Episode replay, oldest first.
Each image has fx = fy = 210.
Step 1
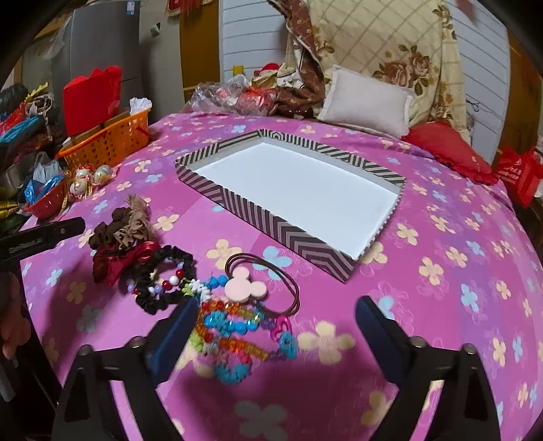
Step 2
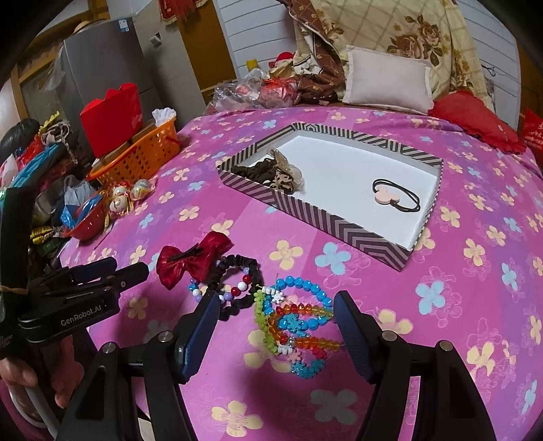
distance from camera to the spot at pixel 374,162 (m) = 0.319
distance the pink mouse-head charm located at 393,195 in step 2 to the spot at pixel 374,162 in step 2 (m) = 0.103
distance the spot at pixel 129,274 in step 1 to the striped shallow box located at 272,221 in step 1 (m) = 0.171
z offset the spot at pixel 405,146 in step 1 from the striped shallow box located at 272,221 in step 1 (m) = 0.251
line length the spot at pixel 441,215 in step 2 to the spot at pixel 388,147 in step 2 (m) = 0.160
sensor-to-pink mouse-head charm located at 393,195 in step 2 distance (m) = 0.249
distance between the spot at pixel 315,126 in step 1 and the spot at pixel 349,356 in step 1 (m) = 0.631
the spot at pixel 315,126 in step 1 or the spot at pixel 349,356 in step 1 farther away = spot at pixel 315,126 in step 1
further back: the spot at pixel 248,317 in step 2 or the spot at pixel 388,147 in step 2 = spot at pixel 388,147 in step 2
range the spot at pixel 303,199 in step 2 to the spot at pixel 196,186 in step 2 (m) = 0.233
